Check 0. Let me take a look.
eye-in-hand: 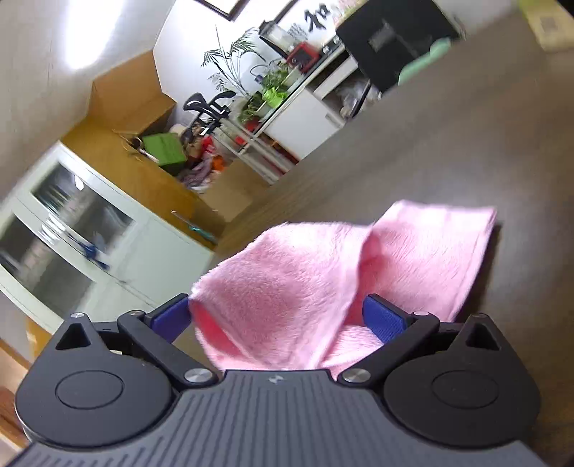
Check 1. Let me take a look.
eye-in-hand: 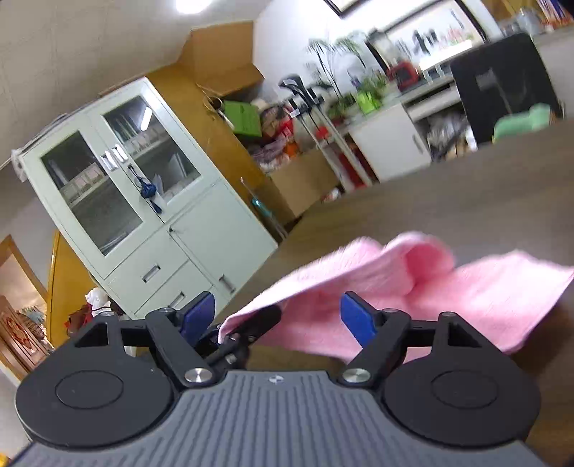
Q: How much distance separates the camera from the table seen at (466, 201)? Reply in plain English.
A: That's 32.9 centimetres.
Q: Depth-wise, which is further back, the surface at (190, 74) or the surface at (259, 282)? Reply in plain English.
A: The surface at (190, 74) sits farther back.
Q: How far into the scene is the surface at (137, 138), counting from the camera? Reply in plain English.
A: Depth: 122.2 centimetres.
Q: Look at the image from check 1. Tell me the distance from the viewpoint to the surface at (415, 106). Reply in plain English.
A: It's 121.1 centimetres away.
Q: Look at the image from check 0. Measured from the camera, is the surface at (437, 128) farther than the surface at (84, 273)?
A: no
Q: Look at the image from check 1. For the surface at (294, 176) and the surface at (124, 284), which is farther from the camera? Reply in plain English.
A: The surface at (294, 176), it's more distant.
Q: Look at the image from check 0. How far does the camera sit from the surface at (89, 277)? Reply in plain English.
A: Close to 102.9 centimetres.
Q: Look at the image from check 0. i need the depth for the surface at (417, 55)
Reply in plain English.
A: Depth: 68.3 centimetres.
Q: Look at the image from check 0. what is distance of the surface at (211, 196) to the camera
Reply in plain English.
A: The depth is 164.1 centimetres.
